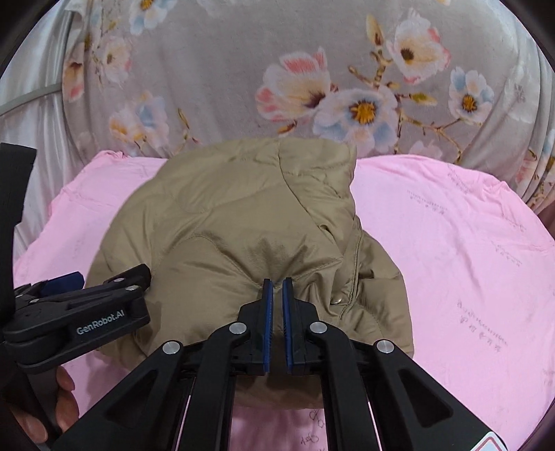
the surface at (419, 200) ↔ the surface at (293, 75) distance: 37.6 centimeters
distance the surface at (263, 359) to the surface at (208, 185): 14.4 centimeters
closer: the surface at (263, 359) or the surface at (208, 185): the surface at (263, 359)
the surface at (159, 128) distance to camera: 49.7 centimeters
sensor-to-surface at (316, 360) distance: 6.2 centimeters
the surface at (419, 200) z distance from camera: 37.2 centimeters
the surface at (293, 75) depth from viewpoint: 37.6 centimeters
